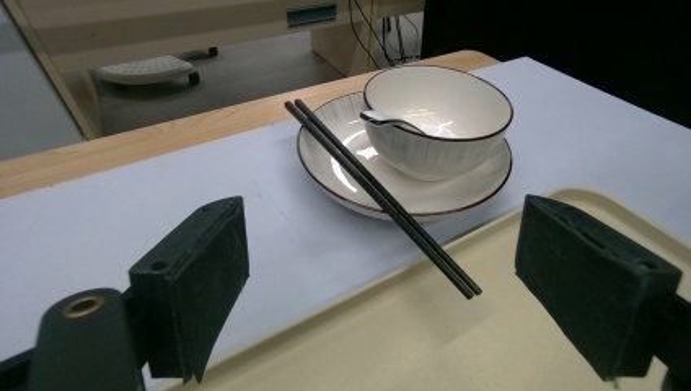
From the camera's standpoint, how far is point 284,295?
8.91 inches

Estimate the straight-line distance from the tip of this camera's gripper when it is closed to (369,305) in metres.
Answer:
0.12

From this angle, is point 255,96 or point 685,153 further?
point 255,96

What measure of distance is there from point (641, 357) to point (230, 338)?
193 millimetres

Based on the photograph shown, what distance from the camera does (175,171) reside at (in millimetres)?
315

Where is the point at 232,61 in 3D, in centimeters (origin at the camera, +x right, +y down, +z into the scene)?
(-59.4, -71.0, 186.8)

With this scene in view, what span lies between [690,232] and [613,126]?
0.15 m

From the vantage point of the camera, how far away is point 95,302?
0.06 meters

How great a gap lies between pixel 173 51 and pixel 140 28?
11.4 centimetres

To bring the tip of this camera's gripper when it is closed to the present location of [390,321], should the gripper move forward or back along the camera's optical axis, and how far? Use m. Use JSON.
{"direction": "forward", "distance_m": 0.099}

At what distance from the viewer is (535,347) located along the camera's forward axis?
0.661ft

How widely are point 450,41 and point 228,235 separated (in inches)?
52.20

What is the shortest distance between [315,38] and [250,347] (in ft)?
6.47

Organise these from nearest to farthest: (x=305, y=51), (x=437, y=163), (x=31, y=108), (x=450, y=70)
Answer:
(x=437, y=163) → (x=450, y=70) → (x=31, y=108) → (x=305, y=51)

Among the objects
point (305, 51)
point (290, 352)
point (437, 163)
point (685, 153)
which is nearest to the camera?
point (290, 352)

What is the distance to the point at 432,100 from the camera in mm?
317

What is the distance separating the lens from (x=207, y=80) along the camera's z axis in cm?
171.0

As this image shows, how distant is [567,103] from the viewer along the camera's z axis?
41.8 cm

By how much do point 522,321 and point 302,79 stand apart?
1689mm

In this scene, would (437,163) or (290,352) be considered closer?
(290,352)

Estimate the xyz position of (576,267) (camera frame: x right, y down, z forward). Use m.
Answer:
(0.050, 0.016, 0.075)

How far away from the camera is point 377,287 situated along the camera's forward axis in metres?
0.22

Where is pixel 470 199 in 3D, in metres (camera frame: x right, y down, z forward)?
(0.097, 0.004, 0.271)

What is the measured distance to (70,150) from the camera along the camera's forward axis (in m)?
0.37

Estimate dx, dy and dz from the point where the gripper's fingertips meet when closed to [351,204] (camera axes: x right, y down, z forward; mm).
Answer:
(-6, 0, 132)

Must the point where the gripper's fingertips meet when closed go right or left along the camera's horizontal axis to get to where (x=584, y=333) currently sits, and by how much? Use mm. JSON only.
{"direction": "right", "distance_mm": 40}

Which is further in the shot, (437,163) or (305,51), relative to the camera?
(305,51)
